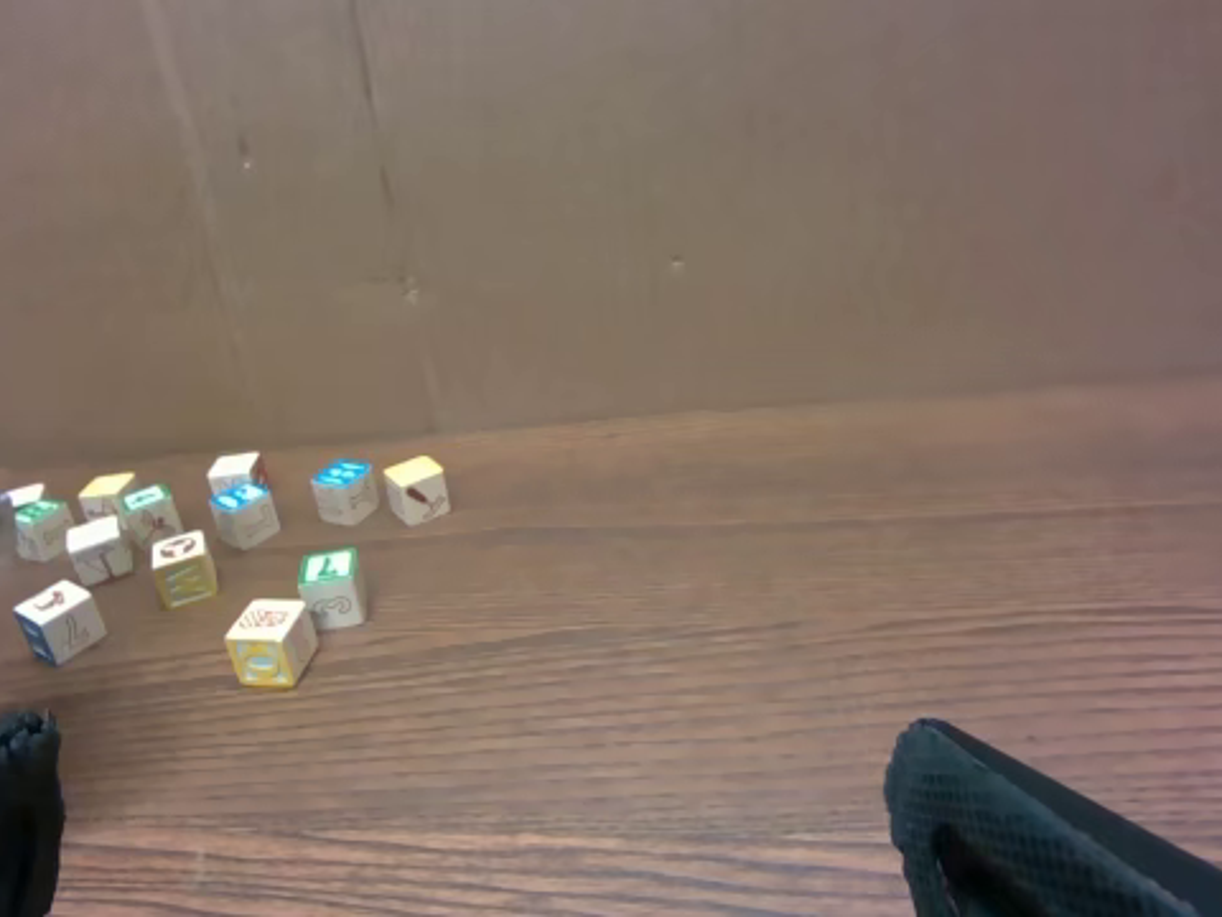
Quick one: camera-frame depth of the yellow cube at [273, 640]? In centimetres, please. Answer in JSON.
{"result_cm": 38.9}

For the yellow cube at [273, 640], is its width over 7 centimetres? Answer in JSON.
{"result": false}

